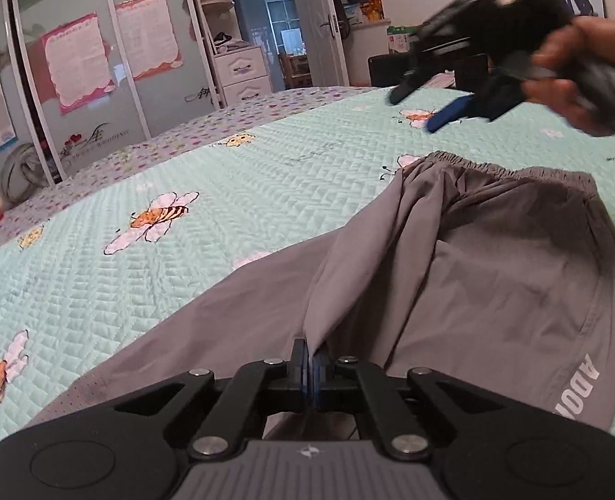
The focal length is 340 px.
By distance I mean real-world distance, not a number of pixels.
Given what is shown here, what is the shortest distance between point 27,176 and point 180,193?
86.83 inches

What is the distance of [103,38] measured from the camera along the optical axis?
1.656 metres

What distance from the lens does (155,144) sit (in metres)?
1.129

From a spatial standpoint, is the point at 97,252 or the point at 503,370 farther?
the point at 97,252

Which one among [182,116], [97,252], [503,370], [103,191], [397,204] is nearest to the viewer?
[503,370]

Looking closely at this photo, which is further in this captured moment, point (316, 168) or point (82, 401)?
point (316, 168)

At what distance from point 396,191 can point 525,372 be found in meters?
0.187

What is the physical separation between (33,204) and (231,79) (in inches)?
68.19

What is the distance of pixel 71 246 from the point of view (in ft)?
1.586

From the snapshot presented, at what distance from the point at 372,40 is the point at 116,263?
2.814 meters

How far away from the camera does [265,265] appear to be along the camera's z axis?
0.279 m

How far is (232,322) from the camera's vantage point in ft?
0.766

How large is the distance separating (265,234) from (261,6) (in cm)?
394.9

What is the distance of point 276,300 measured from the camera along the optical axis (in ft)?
0.817

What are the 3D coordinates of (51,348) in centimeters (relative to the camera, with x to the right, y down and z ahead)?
(-26.5, 9.9, 26.1)

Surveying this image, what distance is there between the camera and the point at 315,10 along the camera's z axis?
2416 millimetres

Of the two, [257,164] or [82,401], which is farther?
[257,164]

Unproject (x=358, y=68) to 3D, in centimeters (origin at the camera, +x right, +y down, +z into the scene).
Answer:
(46.1, -165.2, 271.4)

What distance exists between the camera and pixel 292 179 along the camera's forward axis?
48.2 cm

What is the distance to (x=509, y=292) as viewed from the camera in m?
0.196

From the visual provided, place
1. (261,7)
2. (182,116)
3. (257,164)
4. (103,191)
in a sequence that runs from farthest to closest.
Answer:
(261,7) → (182,116) → (103,191) → (257,164)

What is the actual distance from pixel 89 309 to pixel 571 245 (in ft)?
1.546

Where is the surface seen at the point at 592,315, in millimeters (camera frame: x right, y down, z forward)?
(190, 41, 160)
